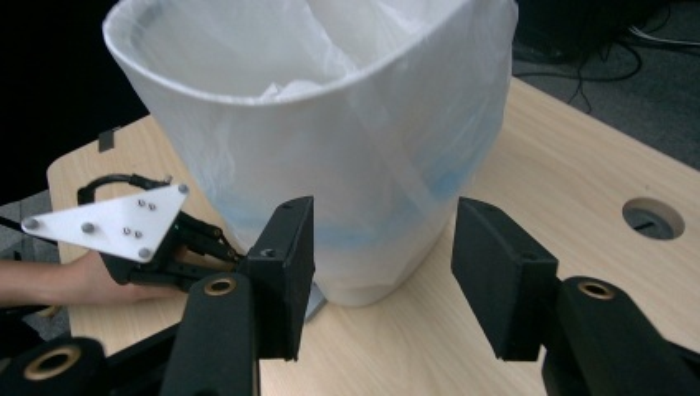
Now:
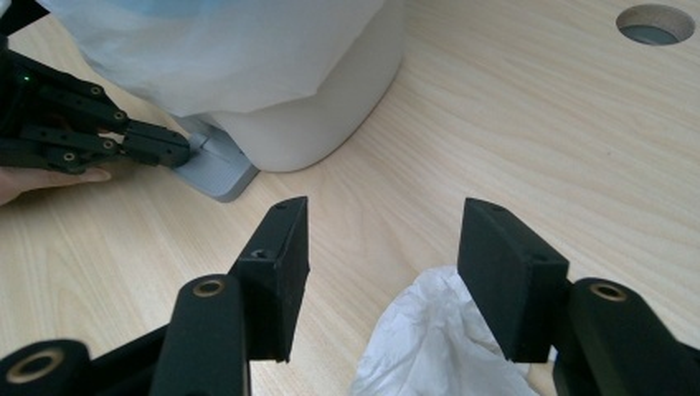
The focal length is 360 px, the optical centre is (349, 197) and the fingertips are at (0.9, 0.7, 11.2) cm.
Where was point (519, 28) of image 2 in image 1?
[544, 201]
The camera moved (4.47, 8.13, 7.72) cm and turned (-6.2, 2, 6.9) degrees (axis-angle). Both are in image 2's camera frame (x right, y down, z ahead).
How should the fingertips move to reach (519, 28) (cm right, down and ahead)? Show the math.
Same point in image 1: (544, 201)
Lens distortion: small
With the camera's turn undone = (544, 201) rotated by (6.2, -2, -6.9) degrees = (526, 140)
Parallax in y = 140 - 28 = 112 px
Pixels from centre = 140 - 197 = -57 px
Depth = (focal length × move down - pixels from centre × move ahead) / parallax = (360 × 8.13 - (-57) × 7.72) / 112 = (2926.8 - (-440.04)) / 112 = 3366.84 / 112 = 30.1 cm
Right of the camera ≈ 14.3 cm
Down from the camera ≈ -14.3 cm
From the fingertips = (right, down, depth) - fingertips = (14.3, -14.3, 30.1) - (0.9, 0.7, 11.2) = (13.4, -15.0, 18.9) cm
Between the fingers? no
